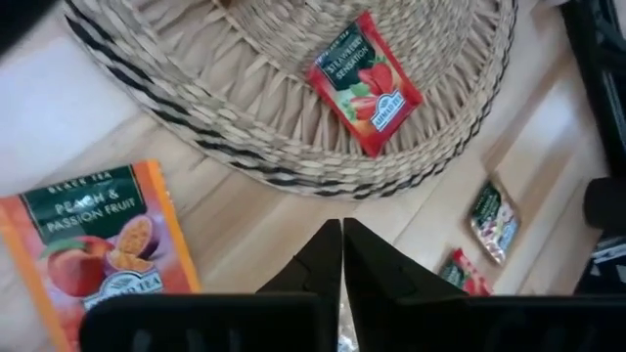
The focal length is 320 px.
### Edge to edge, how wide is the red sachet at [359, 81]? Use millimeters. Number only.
73

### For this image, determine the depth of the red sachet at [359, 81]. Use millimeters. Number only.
209

